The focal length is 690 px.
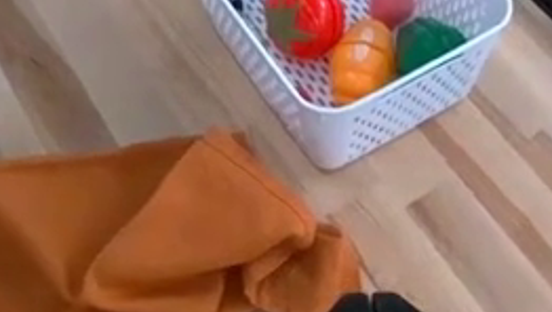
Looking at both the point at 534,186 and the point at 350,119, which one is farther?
the point at 534,186

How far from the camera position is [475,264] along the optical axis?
1.355ft

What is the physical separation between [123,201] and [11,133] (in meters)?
0.113

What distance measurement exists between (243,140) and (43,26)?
18.9cm

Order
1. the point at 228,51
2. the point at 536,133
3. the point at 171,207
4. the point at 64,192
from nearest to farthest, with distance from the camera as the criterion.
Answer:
the point at 171,207, the point at 64,192, the point at 536,133, the point at 228,51

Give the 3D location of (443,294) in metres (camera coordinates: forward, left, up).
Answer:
(0.405, -0.101, -0.083)

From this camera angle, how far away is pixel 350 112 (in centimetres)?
38.6

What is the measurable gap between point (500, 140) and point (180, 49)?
9.27 inches

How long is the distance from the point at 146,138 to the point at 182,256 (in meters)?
0.125

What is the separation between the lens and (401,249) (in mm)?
421

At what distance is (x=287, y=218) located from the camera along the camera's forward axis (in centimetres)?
38.3

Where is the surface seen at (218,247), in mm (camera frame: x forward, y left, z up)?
(377, 31, -51)

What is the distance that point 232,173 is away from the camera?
0.386m

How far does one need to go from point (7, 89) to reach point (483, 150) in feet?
1.095

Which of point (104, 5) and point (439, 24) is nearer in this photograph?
point (439, 24)

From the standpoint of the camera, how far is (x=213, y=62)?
503mm

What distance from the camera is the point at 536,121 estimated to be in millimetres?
462

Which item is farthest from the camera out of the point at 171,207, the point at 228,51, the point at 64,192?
the point at 228,51

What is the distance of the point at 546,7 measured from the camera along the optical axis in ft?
1.661

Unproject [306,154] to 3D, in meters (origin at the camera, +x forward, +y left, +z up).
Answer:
(0.453, -0.021, 0.000)

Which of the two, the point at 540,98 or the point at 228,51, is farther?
the point at 228,51

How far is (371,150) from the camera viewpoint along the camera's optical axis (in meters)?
0.456

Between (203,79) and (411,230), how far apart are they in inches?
7.20
